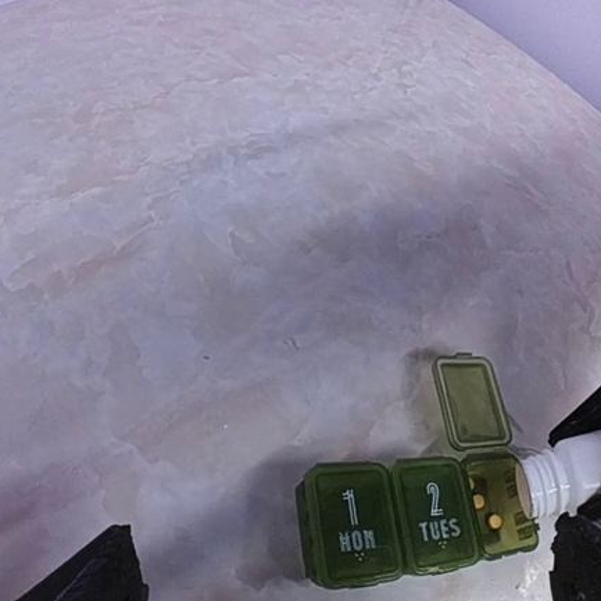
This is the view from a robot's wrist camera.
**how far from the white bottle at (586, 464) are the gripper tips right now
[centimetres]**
Approx. 9.7 centimetres.

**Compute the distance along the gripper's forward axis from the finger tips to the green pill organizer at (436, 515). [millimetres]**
Approx. 44 millimetres.

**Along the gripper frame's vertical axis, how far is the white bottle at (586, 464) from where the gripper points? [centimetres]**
Down: 2.3 centimetres.

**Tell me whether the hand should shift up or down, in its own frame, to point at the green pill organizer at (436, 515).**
Down.

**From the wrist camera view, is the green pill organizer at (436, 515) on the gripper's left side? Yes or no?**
No.

